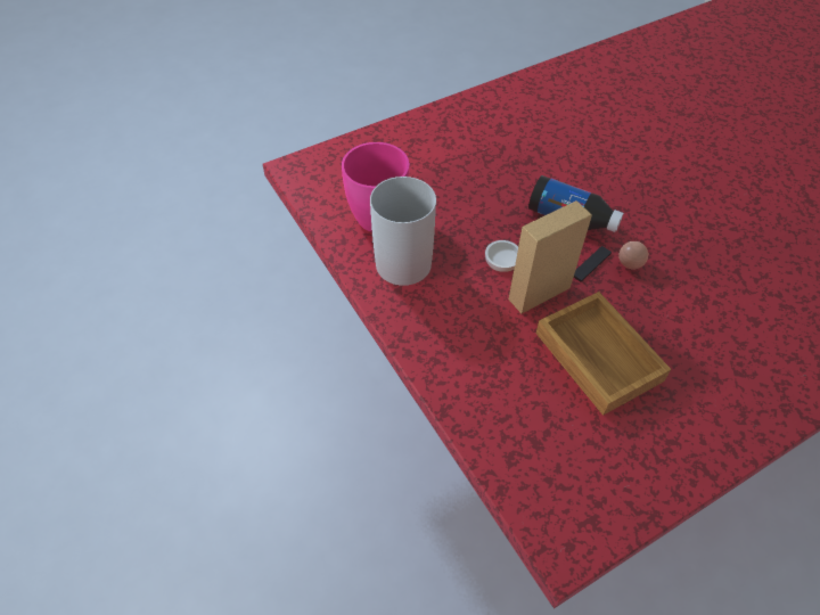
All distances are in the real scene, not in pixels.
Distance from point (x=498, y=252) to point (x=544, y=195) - 11.0 centimetres
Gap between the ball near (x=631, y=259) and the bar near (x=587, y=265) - 1.5 centimetres
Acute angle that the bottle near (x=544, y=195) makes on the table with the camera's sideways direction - 29°
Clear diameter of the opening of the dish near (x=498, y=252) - 4.5 centimetres
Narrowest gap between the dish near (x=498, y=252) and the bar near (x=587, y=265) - 7.4 centimetres
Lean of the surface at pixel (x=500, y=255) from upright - 90°
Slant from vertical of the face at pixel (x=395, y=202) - 1°
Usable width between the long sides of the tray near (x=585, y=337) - 8.4 centimetres
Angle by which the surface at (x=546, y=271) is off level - 90°
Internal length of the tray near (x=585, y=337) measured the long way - 12.6 centimetres
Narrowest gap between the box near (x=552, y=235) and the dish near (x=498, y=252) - 3.8 centimetres
